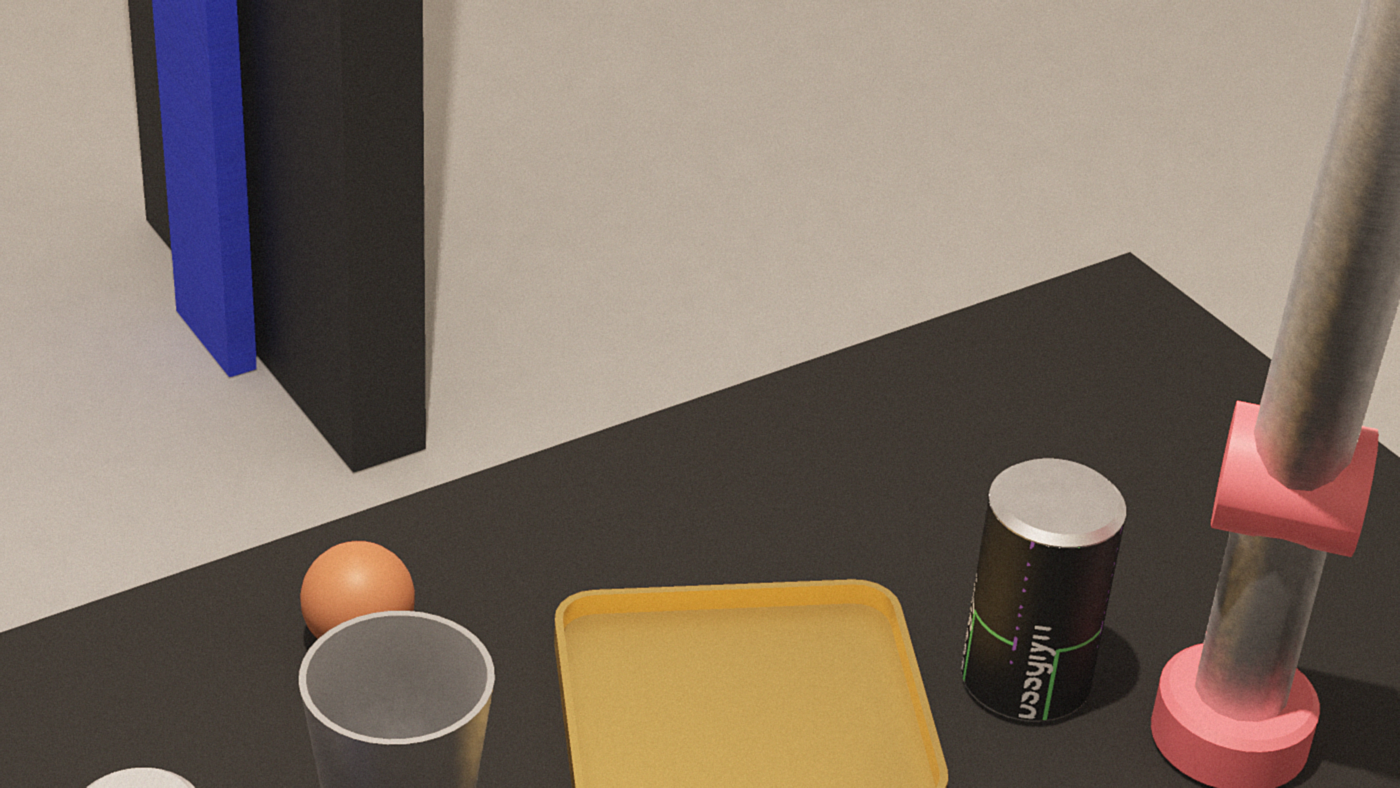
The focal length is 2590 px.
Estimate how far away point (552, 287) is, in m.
3.133
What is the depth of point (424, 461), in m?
2.848
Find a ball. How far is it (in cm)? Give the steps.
Pixel: (354, 585)
Edges: (301, 599), (406, 568)
Span in the image = sqrt((406 - 301)**2 + (599 - 568)**2) = 109 px
Real span ~ 5.4 cm
Distance from the camera = focal length * real span / span in the image = 2590 * 5.4 / 109 = 128.3 cm
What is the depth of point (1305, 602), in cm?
121.0
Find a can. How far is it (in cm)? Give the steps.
Pixel: (1042, 589)
Edges: (1021, 720), (1064, 460)
Span in the image = sqrt((1064 - 1021)**2 + (720 - 460)**2) = 264 px
Real span ~ 13.3 cm
Distance from the camera = focal length * real span / span in the image = 2590 * 13.3 / 264 = 130.5 cm
